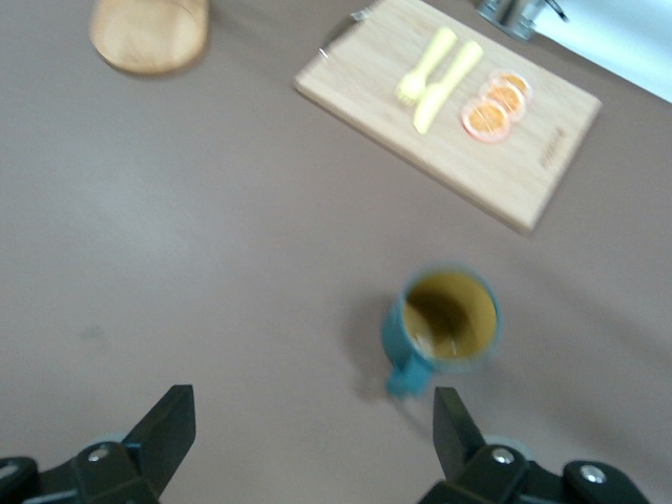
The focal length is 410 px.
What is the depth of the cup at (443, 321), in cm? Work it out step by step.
True size: about 11.1 cm
Edge pixels: (385, 351), (494, 296)
Size in pixels = sqrt((494 - 385)^2 + (351 - 296)^2) = 122 px
Distance = focal length * true size / size in pixels = 410 * 11.1 / 122 = 37.3 cm
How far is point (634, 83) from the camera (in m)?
0.575
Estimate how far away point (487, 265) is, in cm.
44.2
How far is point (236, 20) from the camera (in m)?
0.549
